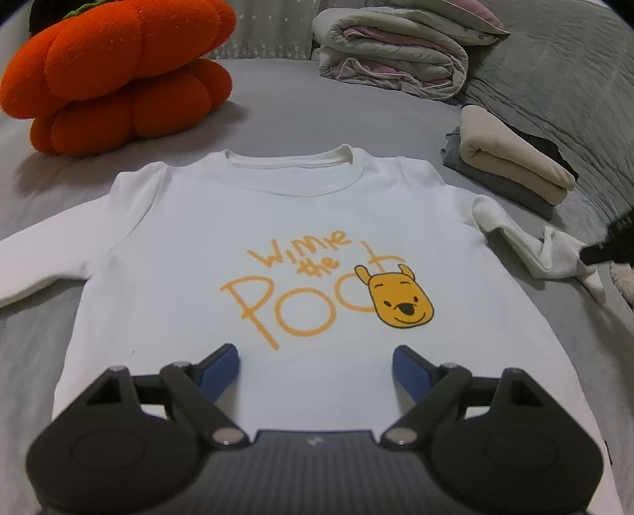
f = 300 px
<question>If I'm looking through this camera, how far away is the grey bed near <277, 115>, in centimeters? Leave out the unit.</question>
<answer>43.3</answer>
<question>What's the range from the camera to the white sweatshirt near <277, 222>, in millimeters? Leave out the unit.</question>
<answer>230</answer>
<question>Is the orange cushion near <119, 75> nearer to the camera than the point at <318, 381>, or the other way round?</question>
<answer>point at <318, 381></answer>
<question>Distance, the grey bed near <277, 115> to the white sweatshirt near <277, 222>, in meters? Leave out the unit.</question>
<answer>0.306</answer>
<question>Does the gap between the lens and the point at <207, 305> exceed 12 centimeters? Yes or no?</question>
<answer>Yes.</answer>
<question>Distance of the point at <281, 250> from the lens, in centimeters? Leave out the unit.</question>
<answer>20.9</answer>
